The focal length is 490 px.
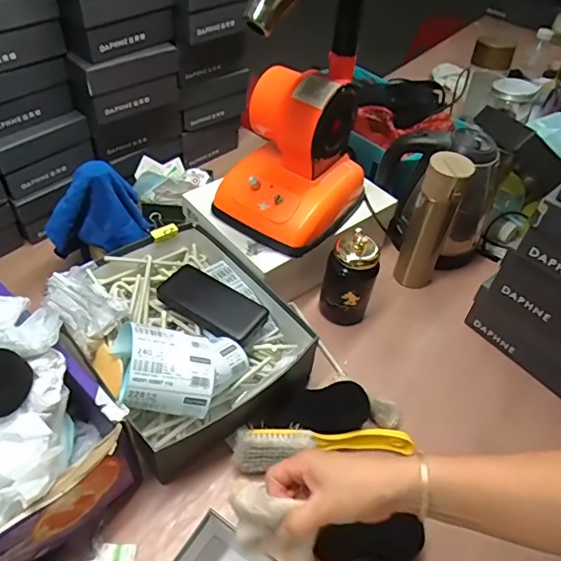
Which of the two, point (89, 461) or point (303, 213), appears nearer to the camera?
point (89, 461)

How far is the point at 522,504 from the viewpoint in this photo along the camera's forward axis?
0.389 metres

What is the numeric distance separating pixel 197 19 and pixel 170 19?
0.051m

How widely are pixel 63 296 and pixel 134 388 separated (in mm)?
173

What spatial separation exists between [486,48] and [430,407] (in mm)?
797

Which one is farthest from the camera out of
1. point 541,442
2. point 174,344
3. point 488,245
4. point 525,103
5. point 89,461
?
point 525,103

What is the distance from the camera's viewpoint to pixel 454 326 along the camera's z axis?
81.4cm

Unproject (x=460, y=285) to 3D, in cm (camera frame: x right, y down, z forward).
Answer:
(31.5, 0.9, 86.4)

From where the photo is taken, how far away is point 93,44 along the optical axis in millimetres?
721

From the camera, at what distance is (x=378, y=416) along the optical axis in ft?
2.221

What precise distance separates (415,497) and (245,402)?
0.845ft

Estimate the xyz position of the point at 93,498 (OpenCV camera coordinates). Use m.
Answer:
(-0.204, 0.237, 0.536)

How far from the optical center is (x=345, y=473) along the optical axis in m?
0.425

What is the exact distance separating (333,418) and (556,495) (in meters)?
0.315

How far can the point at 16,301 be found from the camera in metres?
0.551

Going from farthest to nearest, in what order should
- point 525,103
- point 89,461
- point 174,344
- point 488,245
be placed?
1. point 525,103
2. point 488,245
3. point 174,344
4. point 89,461

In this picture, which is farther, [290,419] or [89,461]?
[290,419]

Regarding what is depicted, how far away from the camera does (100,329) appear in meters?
0.668

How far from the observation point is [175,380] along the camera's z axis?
578 mm

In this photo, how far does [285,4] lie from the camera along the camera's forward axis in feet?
1.643

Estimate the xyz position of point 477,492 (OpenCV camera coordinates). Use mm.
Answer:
(160, 172, 401)

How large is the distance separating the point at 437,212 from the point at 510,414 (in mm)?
322
